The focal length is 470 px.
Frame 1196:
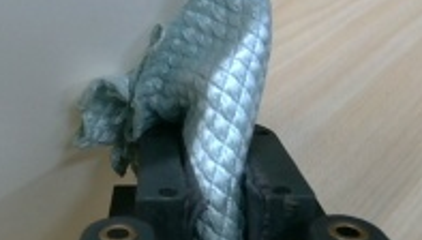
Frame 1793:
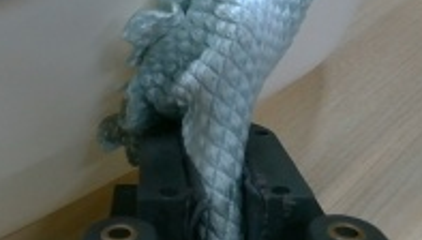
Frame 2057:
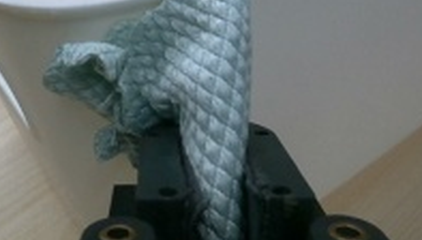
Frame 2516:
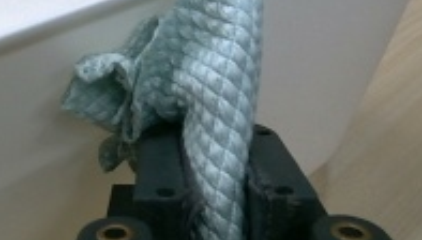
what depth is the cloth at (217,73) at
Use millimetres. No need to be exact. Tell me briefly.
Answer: I'd estimate 91 millimeters.
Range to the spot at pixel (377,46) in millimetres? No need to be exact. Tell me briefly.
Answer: About 198 millimeters from the camera.
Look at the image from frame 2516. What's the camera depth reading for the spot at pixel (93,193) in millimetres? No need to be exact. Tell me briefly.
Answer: It's about 124 millimeters away.
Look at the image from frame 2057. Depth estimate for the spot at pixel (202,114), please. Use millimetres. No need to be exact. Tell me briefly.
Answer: 91 millimeters or so.
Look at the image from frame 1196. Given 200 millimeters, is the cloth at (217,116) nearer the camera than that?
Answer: Yes.
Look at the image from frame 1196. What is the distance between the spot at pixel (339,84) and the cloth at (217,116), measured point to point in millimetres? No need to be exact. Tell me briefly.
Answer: Just about 149 millimeters.
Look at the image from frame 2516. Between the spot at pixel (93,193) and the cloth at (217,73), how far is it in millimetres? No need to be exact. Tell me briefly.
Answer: ~55 millimeters
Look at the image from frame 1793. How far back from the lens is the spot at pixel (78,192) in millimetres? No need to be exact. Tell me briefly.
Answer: The depth is 125 millimeters.
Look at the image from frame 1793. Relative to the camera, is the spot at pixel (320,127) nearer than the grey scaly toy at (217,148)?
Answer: No.
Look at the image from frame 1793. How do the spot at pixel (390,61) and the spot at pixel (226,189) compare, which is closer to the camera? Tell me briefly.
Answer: The closer one is the spot at pixel (226,189).
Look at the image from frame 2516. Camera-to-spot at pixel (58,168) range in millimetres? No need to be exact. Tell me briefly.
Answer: Around 101 millimeters.
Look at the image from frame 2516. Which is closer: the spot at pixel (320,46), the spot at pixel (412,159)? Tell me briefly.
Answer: The spot at pixel (320,46), it seems.
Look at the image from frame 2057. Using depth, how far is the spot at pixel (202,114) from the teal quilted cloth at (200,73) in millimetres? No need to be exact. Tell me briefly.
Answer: Around 8 millimeters, point to point.
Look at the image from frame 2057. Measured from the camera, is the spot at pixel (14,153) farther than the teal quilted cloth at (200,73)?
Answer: Yes.
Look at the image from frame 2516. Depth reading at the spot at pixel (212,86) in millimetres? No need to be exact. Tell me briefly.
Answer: The spot at pixel (212,86) sits about 91 millimeters away.
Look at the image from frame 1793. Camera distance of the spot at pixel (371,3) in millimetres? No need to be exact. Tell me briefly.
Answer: I'd say 198 millimeters.
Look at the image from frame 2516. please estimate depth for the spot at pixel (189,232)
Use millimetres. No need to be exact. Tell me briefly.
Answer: I'd estimate 83 millimeters.
